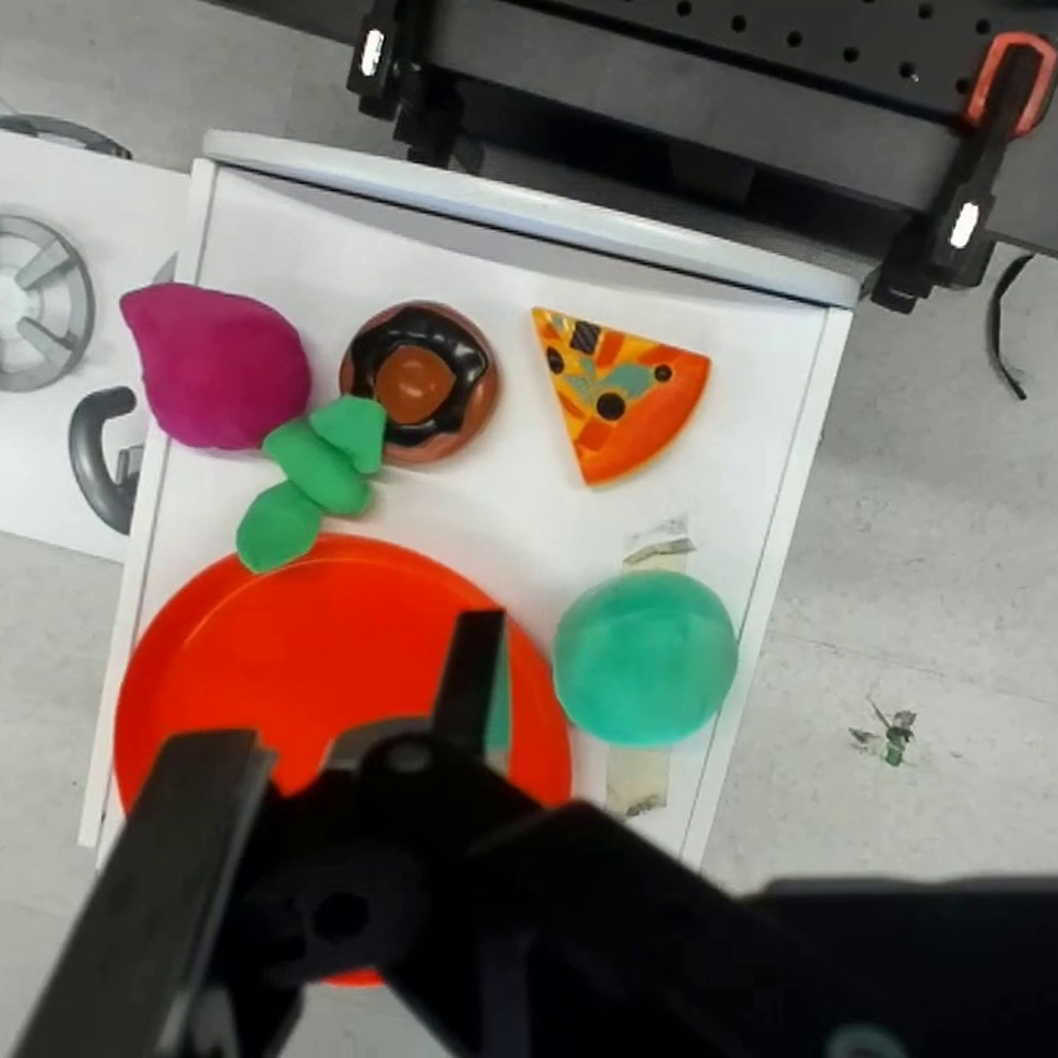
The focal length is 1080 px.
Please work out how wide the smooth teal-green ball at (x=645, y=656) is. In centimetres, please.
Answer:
About 6.6 cm
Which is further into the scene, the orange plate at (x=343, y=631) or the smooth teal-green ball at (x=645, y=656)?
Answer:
The orange plate
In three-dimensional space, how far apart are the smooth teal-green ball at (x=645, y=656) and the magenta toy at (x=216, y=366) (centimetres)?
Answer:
About 18.2 cm
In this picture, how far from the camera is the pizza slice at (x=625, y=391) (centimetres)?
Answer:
About 39.7 cm
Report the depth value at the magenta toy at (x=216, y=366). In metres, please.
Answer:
About 0.381 m
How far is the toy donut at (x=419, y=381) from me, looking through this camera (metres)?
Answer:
About 0.394 m
